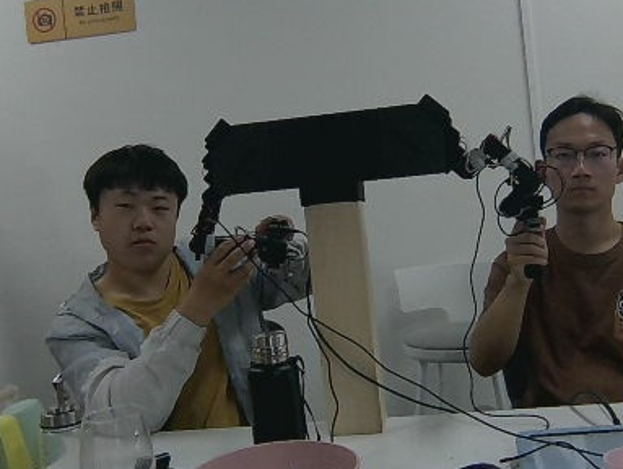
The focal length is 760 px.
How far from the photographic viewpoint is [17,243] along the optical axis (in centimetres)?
273.3

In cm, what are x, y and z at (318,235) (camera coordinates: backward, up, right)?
(-127.4, -0.1, 1.1)

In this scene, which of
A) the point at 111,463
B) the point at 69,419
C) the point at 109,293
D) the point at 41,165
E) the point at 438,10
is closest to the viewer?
the point at 111,463

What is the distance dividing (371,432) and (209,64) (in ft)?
5.587

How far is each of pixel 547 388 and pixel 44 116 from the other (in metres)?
1.955

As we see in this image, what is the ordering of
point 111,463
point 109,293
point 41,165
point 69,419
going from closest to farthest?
1. point 111,463
2. point 69,419
3. point 109,293
4. point 41,165

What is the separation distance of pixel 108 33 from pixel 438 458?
207.0 cm

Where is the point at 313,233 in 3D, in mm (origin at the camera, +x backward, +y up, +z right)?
(-1276, 1, 3)

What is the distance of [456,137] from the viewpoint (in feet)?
4.095

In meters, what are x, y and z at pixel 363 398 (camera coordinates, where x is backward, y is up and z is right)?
(-1.267, -0.274, 0.087)

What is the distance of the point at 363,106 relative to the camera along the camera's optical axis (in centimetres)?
257.0

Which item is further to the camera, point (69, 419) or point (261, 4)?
point (261, 4)

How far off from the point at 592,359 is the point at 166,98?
1.688 m

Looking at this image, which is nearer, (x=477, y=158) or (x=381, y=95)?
(x=477, y=158)

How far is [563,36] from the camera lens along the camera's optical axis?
2.465 m

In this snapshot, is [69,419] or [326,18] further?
[326,18]

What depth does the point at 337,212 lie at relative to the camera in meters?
1.268

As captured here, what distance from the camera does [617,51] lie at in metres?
2.444

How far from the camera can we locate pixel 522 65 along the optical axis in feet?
8.169

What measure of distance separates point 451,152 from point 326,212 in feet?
0.756

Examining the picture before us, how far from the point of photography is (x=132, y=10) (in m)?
2.653

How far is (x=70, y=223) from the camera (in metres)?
2.706

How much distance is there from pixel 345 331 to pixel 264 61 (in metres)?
1.553
